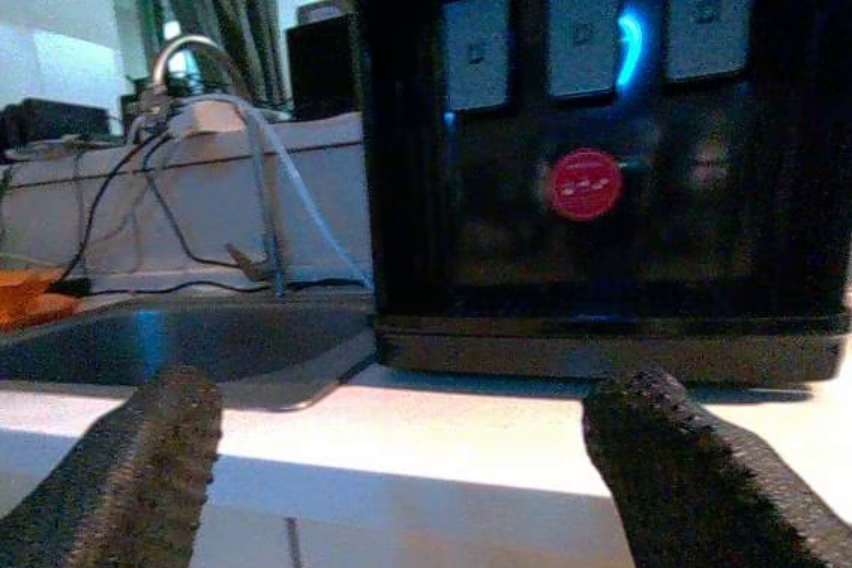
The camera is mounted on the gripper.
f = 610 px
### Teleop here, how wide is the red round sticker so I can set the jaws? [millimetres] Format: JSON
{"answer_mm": 50}

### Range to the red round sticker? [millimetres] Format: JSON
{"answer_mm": 406}

